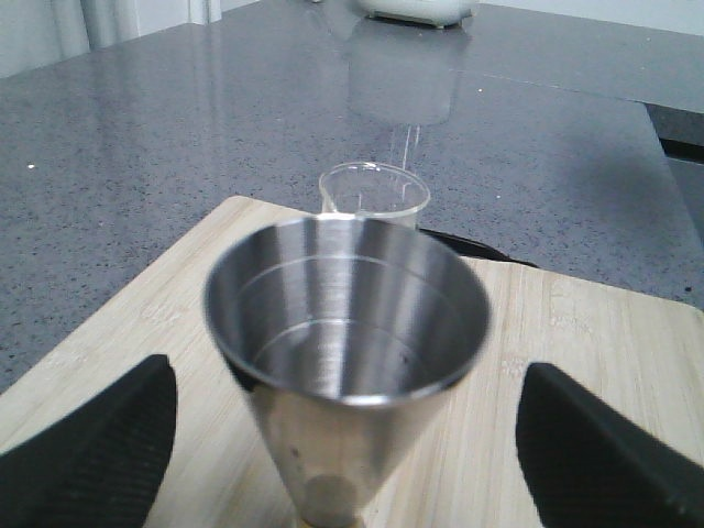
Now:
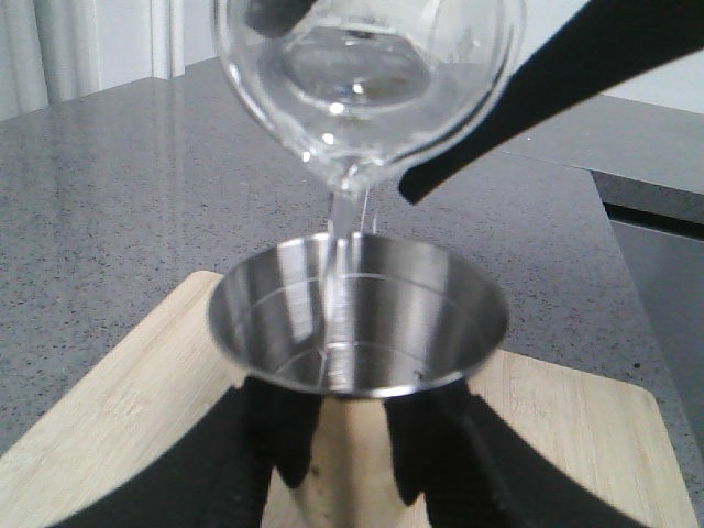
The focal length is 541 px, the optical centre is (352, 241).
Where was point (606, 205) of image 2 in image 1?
[662, 139]
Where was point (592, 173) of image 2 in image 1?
[646, 106]
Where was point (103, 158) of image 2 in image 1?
[143, 98]
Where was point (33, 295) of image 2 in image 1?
[77, 219]
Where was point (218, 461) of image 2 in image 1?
on the gripper
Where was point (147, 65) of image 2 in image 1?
[185, 12]
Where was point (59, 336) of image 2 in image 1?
[102, 255]
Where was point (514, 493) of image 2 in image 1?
on the gripper
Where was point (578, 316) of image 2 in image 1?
[626, 242]
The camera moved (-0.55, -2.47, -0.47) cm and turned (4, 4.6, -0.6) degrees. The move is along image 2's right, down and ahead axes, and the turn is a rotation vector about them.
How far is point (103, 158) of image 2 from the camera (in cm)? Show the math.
Match in image 1: (143, 98)
Lens distortion: small
With the camera's turn undone = (143, 98) rotated by (-4, -4.6, 0.6) degrees = (97, 131)
Parallax in y = 131 − 158 = -27 px
Pixels from centre = 131 − 241 = -110 px
Depth = (focal length × move down − pixels from centre × move ahead) ÷ parallax = (541 × (-2.47) − (-110) × (-0.47)) ÷ (-27) = (-1336.27 − 51.7) ÷ (-27) = -1387.97 ÷ (-27) = 51.4 cm
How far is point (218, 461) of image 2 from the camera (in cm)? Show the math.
Match in image 1: it moves with the camera, so can't triangulate
Estimated depth ≈ 7.5 cm
